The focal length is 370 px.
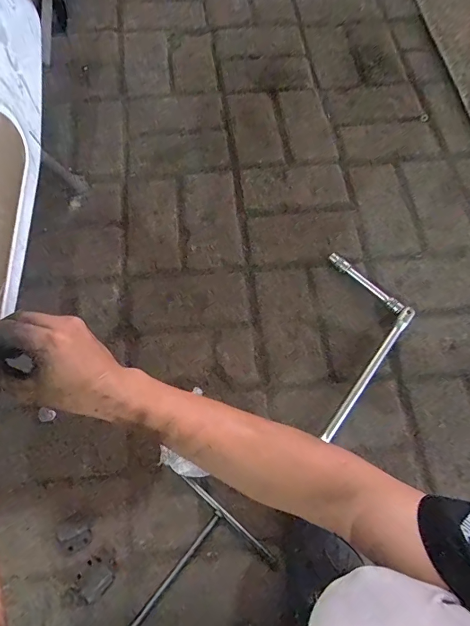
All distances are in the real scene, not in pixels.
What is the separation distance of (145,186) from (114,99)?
0.235m

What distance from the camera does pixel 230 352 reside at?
0.610 metres

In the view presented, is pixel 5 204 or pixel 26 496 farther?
pixel 26 496

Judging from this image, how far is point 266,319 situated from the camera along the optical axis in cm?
63.2

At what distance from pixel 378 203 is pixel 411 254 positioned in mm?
140

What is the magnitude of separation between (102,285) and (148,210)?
169mm

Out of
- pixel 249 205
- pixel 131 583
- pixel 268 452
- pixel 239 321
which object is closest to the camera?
pixel 268 452

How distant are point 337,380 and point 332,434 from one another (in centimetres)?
8.7

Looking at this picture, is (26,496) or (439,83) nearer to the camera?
(26,496)

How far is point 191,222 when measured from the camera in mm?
692

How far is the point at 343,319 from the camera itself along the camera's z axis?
0.623 meters

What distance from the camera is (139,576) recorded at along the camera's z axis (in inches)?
19.54

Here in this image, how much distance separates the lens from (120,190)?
0.715 m

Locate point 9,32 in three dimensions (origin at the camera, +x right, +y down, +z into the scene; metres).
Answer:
(-0.225, -0.281, 0.371)

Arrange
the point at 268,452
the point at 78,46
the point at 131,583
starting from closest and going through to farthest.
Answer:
the point at 268,452, the point at 131,583, the point at 78,46

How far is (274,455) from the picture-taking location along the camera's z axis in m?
0.316

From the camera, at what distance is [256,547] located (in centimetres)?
50.4

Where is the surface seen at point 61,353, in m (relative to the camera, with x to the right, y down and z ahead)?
(-0.131, 0.031, 0.281)

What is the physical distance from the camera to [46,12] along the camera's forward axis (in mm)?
522

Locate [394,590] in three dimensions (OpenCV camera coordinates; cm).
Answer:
(8.6, 14.9, 20.0)

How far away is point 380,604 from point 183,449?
0.580 ft

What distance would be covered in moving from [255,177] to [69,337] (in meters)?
0.538

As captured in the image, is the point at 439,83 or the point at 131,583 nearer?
the point at 131,583
